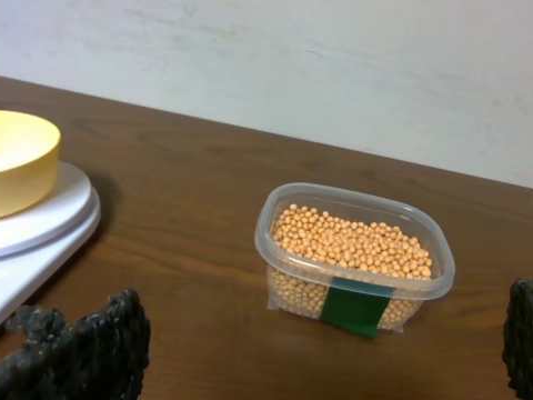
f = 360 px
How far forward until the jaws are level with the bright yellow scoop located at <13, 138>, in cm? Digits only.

23.5

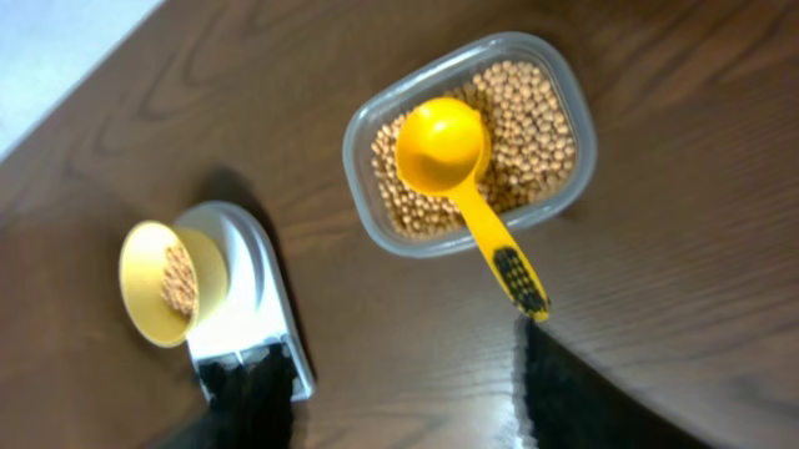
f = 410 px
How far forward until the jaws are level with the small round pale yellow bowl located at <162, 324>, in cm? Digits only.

25.6

